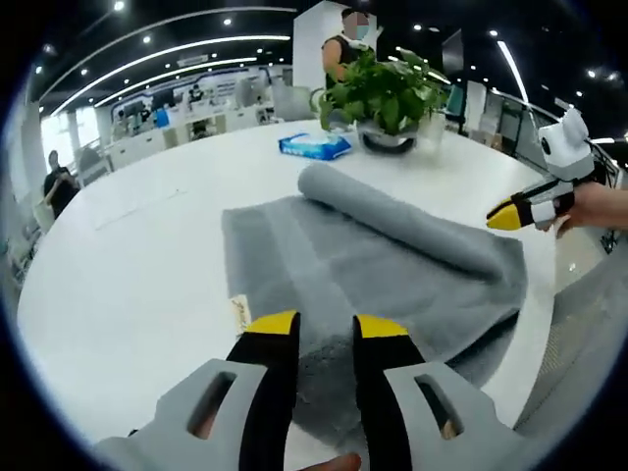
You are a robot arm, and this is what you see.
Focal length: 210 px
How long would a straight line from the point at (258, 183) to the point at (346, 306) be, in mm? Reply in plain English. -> The distance of the point at (258, 183) from the point at (346, 306) is about 293 millimeters.
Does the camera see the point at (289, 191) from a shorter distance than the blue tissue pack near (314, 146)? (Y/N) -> Y
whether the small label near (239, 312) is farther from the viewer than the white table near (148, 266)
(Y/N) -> N
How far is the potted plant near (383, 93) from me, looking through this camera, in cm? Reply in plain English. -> The distance between the lens and the potted plant near (383, 93) is 41.1 centimeters.
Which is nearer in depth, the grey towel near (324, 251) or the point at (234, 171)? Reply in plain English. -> Of the grey towel near (324, 251) and the point at (234, 171), the camera is closer to the grey towel near (324, 251).
